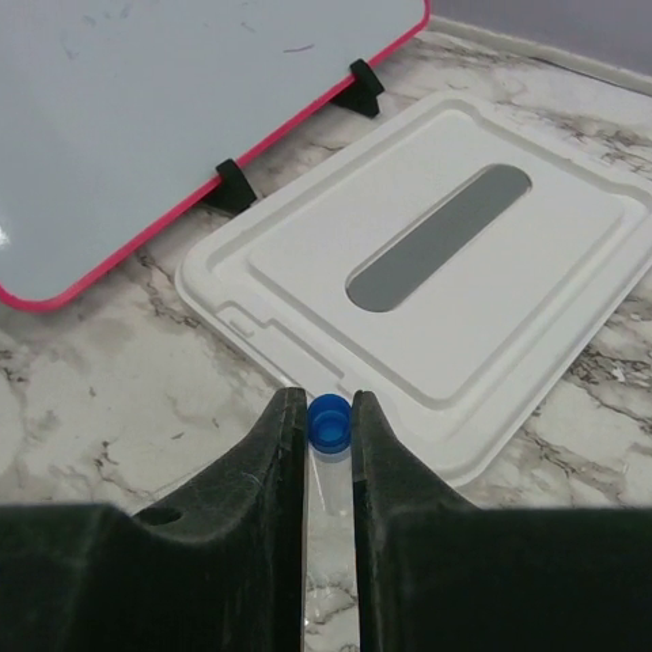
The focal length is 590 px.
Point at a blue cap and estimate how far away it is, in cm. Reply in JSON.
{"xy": [330, 408], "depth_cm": 14.3}
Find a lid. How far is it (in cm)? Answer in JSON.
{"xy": [423, 277], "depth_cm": 34.7}
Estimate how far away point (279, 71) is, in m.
0.411
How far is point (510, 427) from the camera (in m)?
0.295
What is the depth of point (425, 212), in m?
0.382
